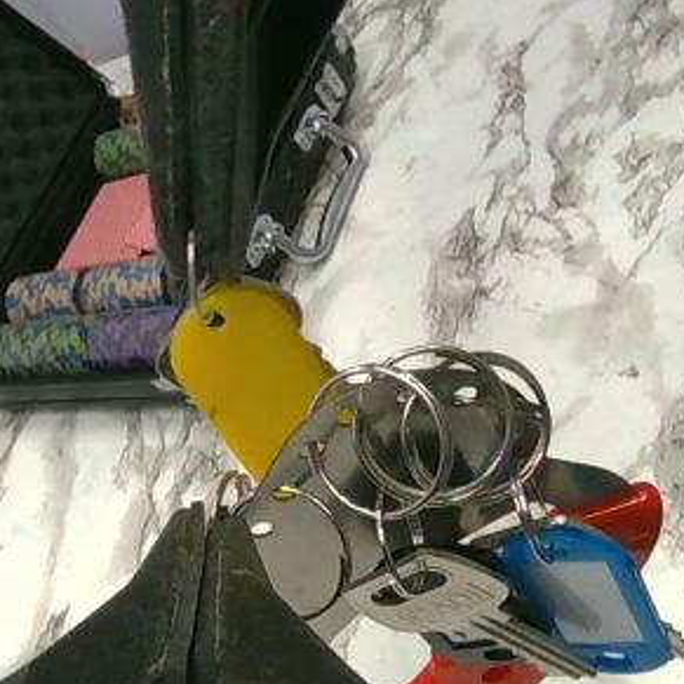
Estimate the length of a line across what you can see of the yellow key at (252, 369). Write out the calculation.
Actual size ≈ 2.1 cm
Endpoints: (202, 409), (299, 334)
Size in the image = √((299 − 202)² + (409 − 334)²) = 123 px
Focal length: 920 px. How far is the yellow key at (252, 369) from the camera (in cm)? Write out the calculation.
Distance from the camera = focal length × actual size / size in the image = 920 × 2.1 / 123 = 15.7 cm
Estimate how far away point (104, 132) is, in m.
0.691
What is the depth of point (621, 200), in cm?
45.1
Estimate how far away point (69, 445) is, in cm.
57.0
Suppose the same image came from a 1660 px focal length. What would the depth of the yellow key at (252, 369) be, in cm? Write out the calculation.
Distance from the camera = focal length × actual size / size in the image = 1660 × 2.1 / 123 = 28.3 cm
